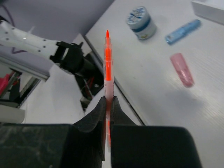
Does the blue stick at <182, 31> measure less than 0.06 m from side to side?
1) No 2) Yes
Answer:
2
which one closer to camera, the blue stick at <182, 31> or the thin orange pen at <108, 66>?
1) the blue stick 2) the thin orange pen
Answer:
2
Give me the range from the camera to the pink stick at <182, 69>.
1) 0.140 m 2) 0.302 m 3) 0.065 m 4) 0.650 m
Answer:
2
